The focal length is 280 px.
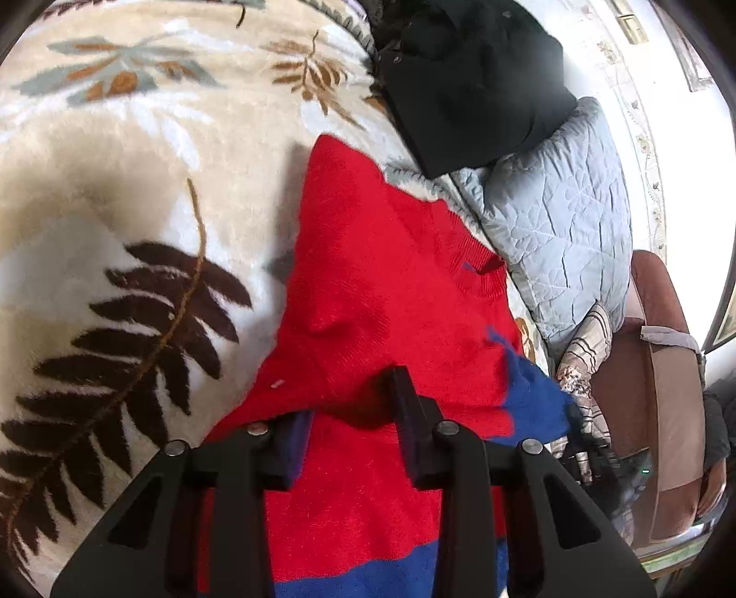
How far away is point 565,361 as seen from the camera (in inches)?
18.77

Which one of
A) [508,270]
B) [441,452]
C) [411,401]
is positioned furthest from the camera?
[508,270]

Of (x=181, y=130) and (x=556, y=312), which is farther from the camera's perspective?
(x=556, y=312)

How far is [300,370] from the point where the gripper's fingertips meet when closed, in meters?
0.036

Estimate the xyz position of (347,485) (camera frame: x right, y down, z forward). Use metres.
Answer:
(-0.003, 0.086, 0.112)

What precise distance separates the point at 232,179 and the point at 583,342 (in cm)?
67.9

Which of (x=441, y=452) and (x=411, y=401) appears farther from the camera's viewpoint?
(x=411, y=401)

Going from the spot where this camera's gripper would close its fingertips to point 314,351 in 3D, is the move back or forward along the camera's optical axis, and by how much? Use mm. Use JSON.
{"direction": "back", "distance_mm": 23}

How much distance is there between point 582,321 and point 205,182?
711mm

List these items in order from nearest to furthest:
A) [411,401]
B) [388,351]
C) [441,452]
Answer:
[441,452] < [411,401] < [388,351]

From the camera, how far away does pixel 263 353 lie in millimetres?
117

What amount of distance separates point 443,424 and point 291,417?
0.048m

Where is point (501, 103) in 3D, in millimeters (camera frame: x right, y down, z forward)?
(177, -237, 245)

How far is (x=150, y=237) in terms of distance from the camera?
0.089 meters

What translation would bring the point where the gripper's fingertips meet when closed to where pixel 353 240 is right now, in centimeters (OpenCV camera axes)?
(0.0, -6.3, 0.2)

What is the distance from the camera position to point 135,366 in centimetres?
7.7

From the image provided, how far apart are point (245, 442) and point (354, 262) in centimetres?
8.7

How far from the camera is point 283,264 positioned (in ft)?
0.452

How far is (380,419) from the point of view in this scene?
11.6cm

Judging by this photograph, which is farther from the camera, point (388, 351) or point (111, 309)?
point (388, 351)

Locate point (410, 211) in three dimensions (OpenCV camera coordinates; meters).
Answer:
(0.046, -0.073, 0.220)

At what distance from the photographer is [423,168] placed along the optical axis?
0.296 m

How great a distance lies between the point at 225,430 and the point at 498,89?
0.407 meters

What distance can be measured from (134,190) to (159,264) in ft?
0.111

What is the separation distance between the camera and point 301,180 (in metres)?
0.164

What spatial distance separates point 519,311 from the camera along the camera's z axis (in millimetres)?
427

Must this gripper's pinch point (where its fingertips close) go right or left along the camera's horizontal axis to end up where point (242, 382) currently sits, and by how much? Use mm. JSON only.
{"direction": "left", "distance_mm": 45}
